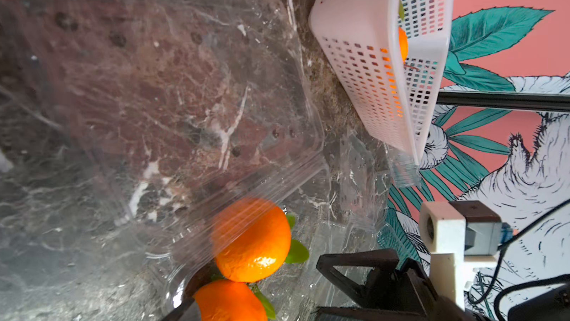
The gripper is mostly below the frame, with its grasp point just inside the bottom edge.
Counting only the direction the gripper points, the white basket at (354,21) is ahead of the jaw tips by 19 cm.
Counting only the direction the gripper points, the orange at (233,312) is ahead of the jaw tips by 5 cm.
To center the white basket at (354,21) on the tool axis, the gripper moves 4 cm right and 11 cm up.
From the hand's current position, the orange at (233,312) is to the left.
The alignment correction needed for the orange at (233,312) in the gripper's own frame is 6 cm left and 7 cm down.
